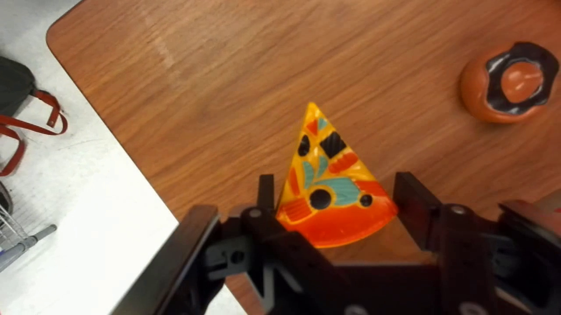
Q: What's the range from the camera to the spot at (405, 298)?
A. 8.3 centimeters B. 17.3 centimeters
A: A
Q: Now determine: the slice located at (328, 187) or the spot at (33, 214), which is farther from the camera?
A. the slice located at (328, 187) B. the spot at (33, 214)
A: B
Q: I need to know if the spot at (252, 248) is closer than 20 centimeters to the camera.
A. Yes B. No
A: A
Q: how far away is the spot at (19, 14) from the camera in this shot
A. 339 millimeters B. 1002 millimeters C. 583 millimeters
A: B
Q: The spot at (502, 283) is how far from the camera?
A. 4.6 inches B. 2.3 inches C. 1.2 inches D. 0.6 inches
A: A
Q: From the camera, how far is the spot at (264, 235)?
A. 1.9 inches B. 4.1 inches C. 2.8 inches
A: B
